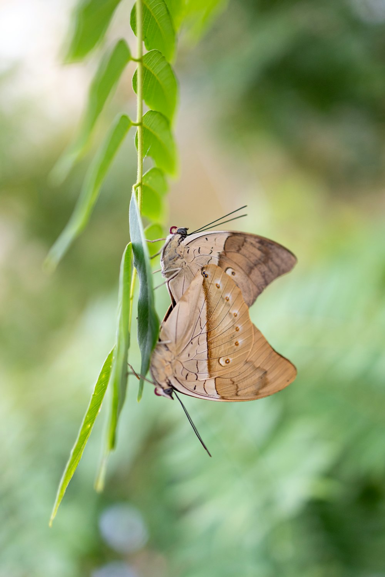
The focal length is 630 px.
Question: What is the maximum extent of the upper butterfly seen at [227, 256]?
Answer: 47 mm or so.

